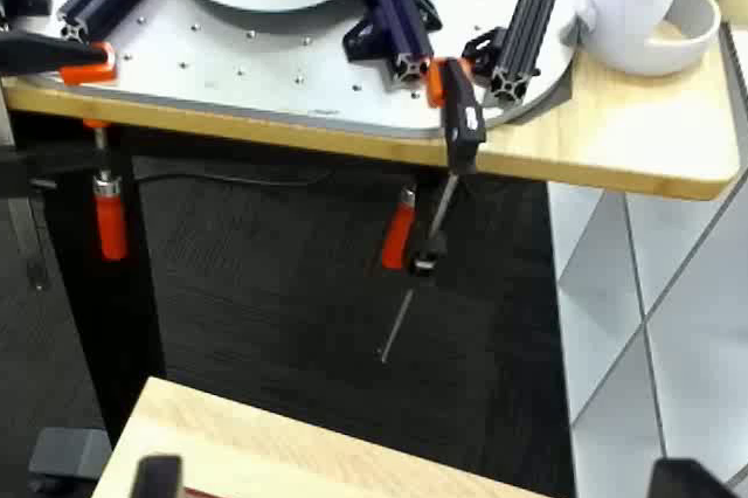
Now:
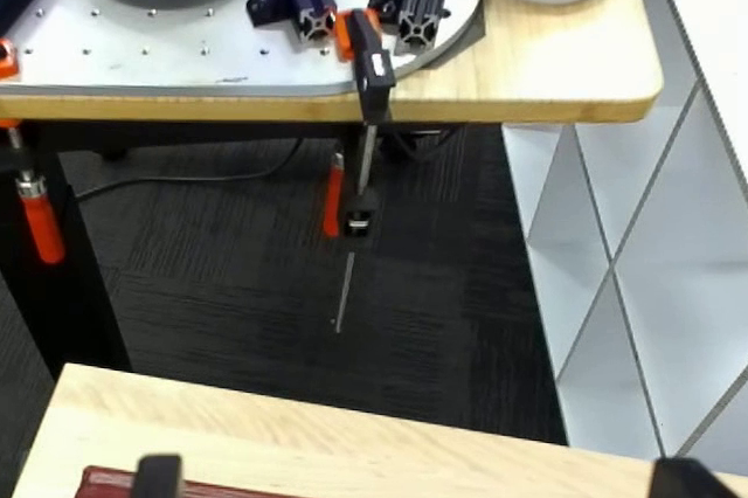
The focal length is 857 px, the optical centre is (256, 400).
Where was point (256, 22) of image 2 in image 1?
[351, 57]
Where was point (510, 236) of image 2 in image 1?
[541, 275]
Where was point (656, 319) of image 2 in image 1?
[683, 381]
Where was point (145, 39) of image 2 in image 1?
[242, 60]
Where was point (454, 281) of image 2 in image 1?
[482, 313]
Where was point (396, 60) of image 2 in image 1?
[486, 113]
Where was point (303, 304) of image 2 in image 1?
[331, 318]
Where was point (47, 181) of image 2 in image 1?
[122, 182]
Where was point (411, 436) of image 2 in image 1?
[476, 491]
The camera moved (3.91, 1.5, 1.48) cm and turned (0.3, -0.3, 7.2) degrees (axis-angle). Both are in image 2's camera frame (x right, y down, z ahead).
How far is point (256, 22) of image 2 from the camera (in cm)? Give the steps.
Same point in image 1: (351, 57)
Lens distortion: small
Without the rotation = (351, 57) rotated by (-0.3, 0.3, -7.2) degrees = (312, 53)
Disparity in x = 312 − 256 = 56 px
Pixels from centre = 312 − 256 = 56 px
Depth = (focal length × move right − pixels from centre × move ahead) ÷ disparity = (857 × 3.91 − 56 × 1.48) ÷ 56 = (3350.87 − 82.88) ÷ 56 = 3267.99 ÷ 56 = 58.4 cm
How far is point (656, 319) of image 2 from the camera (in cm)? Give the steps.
Same point in image 1: (683, 381)
Lens distortion: small
Without the rotation = (683, 381) rotated by (-0.3, 0.3, -7.2) degrees = (683, 332)
Disparity in x = 683 − 656 = 27 px
Pixels from centre = 683 − 256 = 427 px
Depth = (focal length × move right − pixels from centre × move ahead) ÷ disparity = (857 × 3.91 − 427 × 1.48) ÷ 27 = (3350.87 − 631.96) ÷ 27 = 2718.91 ÷ 27 = 100.7 cm
